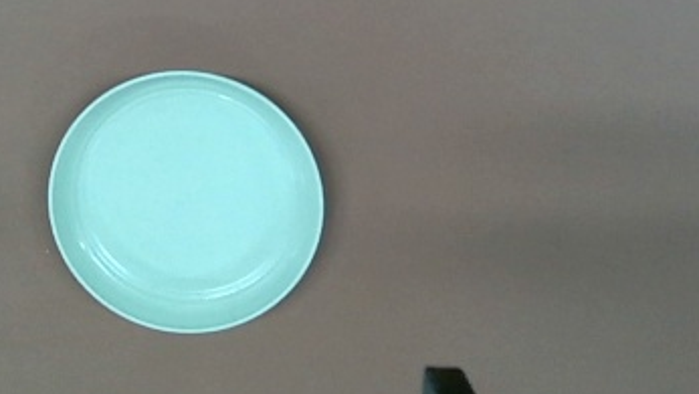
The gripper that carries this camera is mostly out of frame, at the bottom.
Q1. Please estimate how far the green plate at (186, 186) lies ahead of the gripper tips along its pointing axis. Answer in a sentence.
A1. Moving straight along its axis, the tool tip reaches the level of the green plate at (186, 186) after 41.2 centimetres.

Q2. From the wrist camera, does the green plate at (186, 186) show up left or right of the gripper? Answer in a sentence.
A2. In this image, the green plate at (186, 186) sits on the gripper's left.

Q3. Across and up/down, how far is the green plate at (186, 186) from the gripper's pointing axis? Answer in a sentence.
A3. To center the green plate at (186, 186) on the tool axis, the gripper moves 3.3 centimetres left and 5.2 centimetres down.

